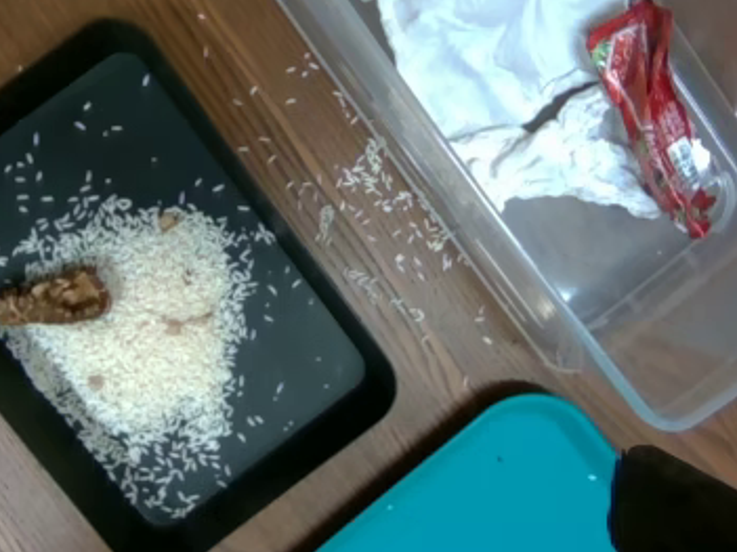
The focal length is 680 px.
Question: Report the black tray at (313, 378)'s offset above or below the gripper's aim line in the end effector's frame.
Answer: down 191 mm

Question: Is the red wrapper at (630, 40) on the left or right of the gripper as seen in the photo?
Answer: right

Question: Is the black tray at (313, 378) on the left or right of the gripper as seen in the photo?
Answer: right

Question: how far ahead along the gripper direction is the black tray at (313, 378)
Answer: around 264 mm

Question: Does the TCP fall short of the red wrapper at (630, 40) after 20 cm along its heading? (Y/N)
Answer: Y

